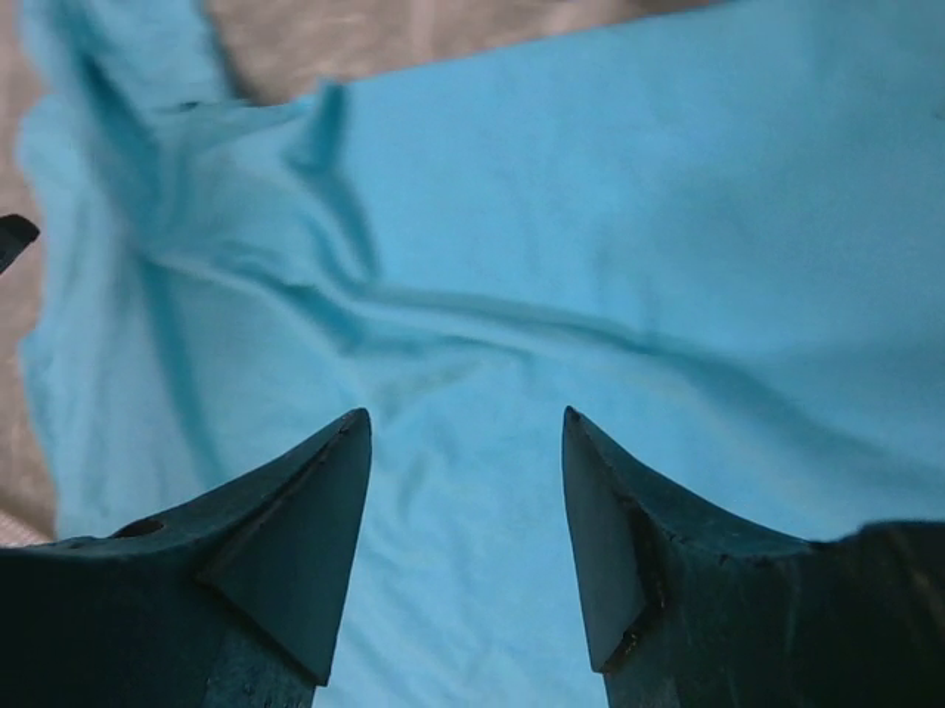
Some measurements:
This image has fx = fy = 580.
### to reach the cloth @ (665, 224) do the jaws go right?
yes

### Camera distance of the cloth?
203 mm

